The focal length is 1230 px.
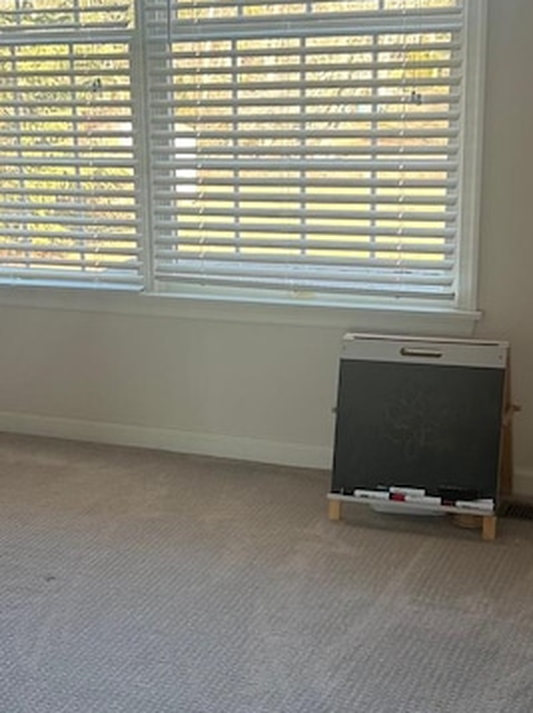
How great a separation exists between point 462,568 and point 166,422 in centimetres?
118

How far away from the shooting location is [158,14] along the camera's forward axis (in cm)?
356

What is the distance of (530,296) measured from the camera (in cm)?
338

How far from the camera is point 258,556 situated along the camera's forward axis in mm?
3108

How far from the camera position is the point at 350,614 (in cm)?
280

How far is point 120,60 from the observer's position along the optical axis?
12.0 ft

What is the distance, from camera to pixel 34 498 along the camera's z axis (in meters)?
3.50

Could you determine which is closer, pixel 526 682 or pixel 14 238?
pixel 526 682

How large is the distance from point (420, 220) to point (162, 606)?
130cm

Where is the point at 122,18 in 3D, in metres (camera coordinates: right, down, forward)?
(-0.43, -0.99, 3.61)

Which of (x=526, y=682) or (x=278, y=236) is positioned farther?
(x=278, y=236)

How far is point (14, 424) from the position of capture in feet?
13.3

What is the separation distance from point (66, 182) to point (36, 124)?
0.20m

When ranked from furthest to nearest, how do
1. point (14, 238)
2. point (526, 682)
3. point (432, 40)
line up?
point (14, 238) → point (432, 40) → point (526, 682)

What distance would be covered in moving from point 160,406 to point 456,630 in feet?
4.68

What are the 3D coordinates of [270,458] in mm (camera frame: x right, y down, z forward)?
(9, 312, 3762)

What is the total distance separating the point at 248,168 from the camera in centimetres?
356

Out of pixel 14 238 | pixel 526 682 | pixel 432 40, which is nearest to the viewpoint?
pixel 526 682

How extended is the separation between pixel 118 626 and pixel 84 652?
0.13 metres

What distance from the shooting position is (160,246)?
3.73 m

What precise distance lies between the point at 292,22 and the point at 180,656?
1778 millimetres

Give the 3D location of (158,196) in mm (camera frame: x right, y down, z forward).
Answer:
(-327, -481, 3697)

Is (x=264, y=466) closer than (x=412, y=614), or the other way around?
(x=412, y=614)
